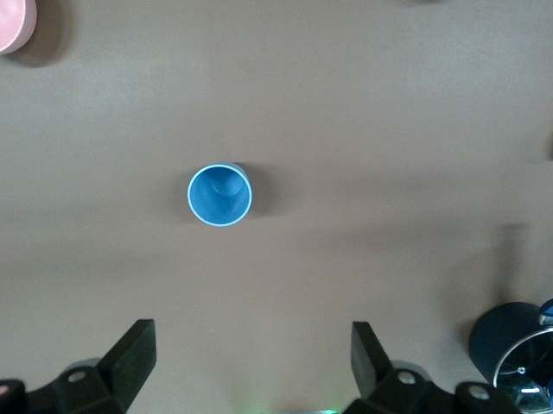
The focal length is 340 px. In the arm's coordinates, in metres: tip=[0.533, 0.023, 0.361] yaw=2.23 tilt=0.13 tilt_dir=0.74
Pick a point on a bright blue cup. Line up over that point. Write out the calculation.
Bright blue cup: at (220, 195)
Going straight down, the gripper lands at: (266, 190)
Offset right in the image ~ -0.070 m
Offset up in the image ~ -0.004 m
Image right, in the arm's axes = (cos(yaw), sin(yaw)) = (cos(2.23), sin(2.23)) = (-0.612, 0.790)
Image up, in the arm's axes = (-sin(yaw), cos(yaw)) = (-0.790, -0.612)
Move = offset right * image right + offset up * image up = -0.070 * (-0.612, 0.790) + (-0.004) * (-0.790, -0.612) = (0.046, -0.053) m
Target = tip + move = (0.533, 0.023) + (0.046, -0.053) = (0.579, -0.030) m
Length of the move = sqrt(0.046**2 + (-0.053)**2) = 0.070 m
Lined up already (within 0.02 m)? 0.070 >= 0.02, so no
